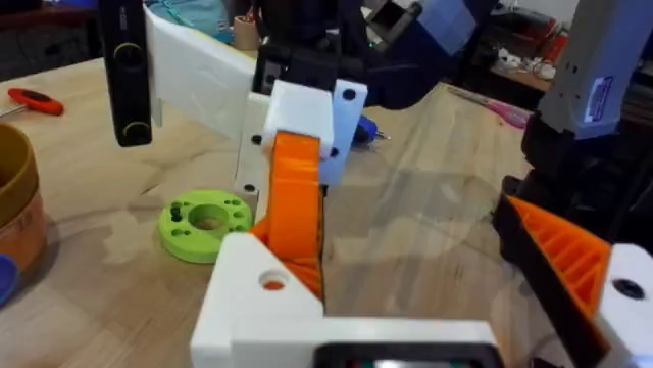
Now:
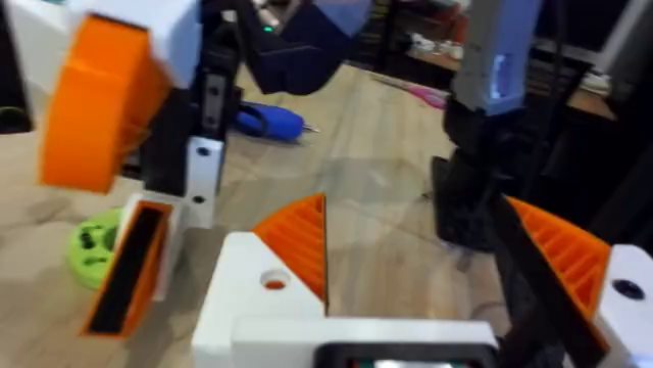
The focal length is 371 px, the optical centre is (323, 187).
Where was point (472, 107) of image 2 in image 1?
[559, 129]
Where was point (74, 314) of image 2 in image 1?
[160, 276]
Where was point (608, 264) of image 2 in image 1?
on the gripper
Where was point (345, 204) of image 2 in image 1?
[410, 216]
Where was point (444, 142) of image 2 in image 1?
[520, 162]
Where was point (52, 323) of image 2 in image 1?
[142, 280]
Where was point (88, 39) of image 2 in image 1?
moved
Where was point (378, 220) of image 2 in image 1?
[440, 233]
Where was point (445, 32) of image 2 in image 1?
[535, 49]
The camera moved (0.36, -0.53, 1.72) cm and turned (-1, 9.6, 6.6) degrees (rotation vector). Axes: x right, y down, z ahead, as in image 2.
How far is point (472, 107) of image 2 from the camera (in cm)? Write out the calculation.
Match in image 1: (559, 129)
Lens distortion: small
With the camera's turn undone = (559, 129) rotated by (1, -9.6, -6.6) degrees = (473, 106)
Disparity in x = 473 - 472 = 1 px, too small to triangulate
Depth ≈ 40.8 cm
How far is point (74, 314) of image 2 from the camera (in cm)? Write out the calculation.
Match in image 1: (160, 276)
Lens distortion: small
With the camera's turn undone = (160, 276) rotated by (1, -9.6, -6.6) degrees = (93, 301)
Disparity in x = 93 - 74 = 19 px
Pixels from centre = 93 - 323 = -230 px
Depth = (focal length * move right - pixels from centre * move ahead) / disparity = (371 * 0.36 - (-230) * 1.72) / 19 = (133.56 - (-395.6)) / 19 = 529.16 / 19 = 27.9 cm
